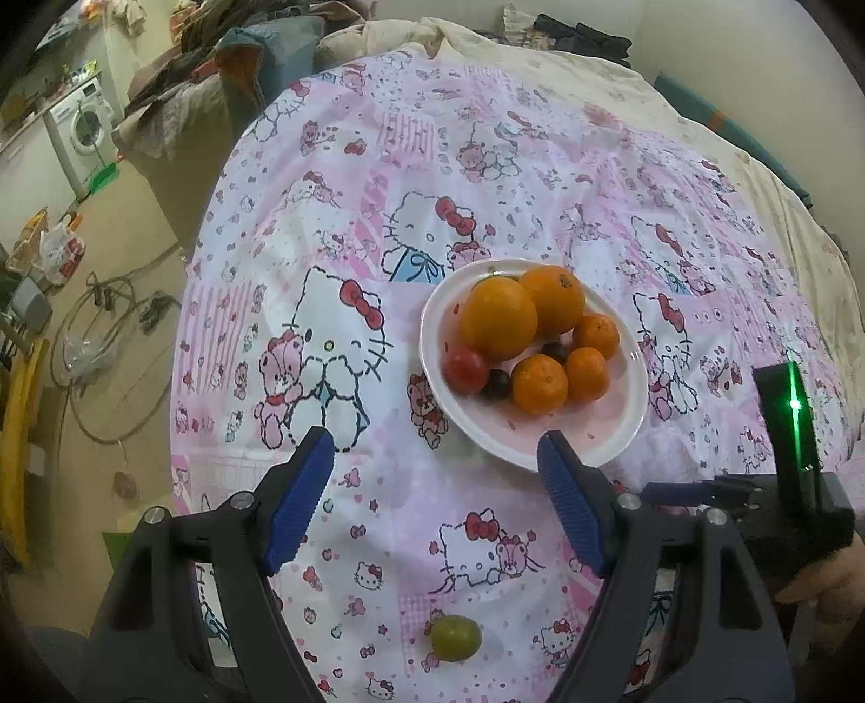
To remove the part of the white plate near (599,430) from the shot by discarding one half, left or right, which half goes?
right
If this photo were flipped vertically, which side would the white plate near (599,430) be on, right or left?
right
